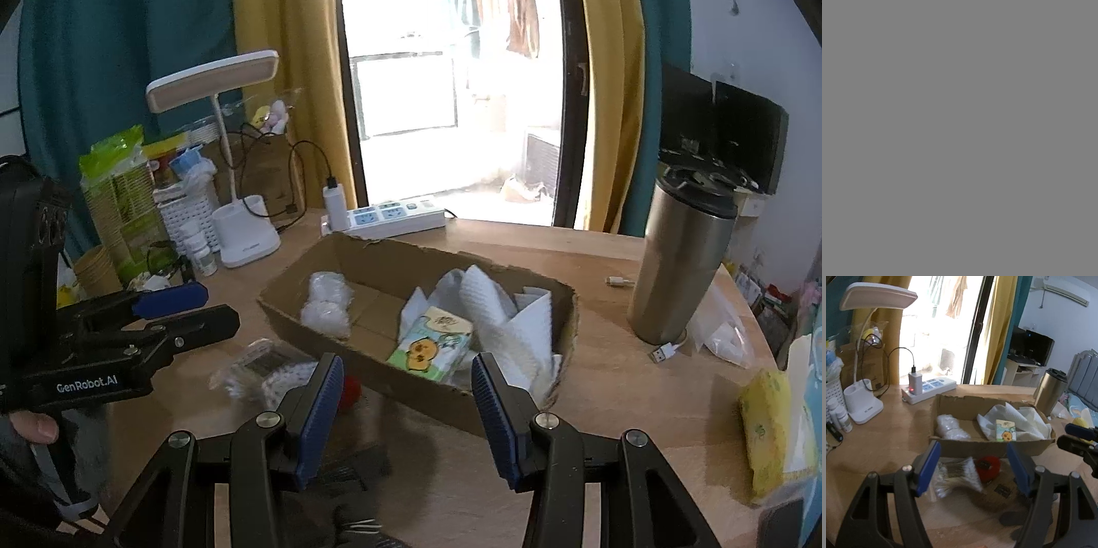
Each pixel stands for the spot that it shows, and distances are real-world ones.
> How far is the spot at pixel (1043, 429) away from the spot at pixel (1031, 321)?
215.1 cm
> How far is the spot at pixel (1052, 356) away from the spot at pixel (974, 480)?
220.3 cm
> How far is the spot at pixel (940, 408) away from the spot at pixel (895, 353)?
34.3 cm
